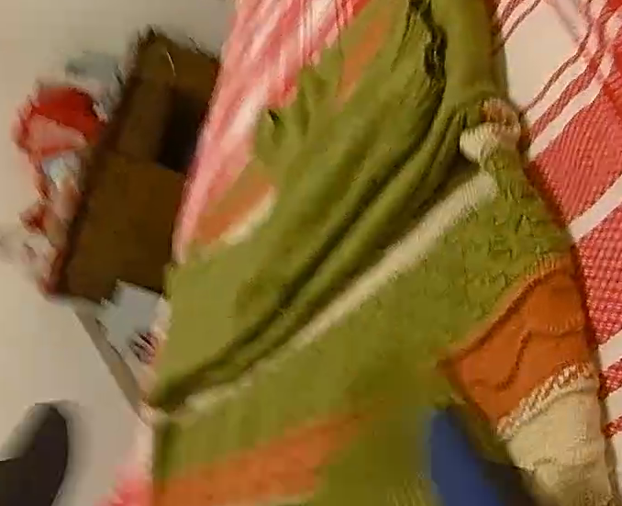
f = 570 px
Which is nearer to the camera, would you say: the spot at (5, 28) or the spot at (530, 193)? the spot at (530, 193)
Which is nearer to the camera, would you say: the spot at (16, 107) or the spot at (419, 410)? the spot at (419, 410)
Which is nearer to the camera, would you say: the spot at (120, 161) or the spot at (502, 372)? the spot at (502, 372)
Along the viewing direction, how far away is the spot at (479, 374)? ~174 millimetres
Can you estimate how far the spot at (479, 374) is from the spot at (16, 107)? ~2902 millimetres
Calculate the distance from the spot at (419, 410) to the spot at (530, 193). ~86 millimetres
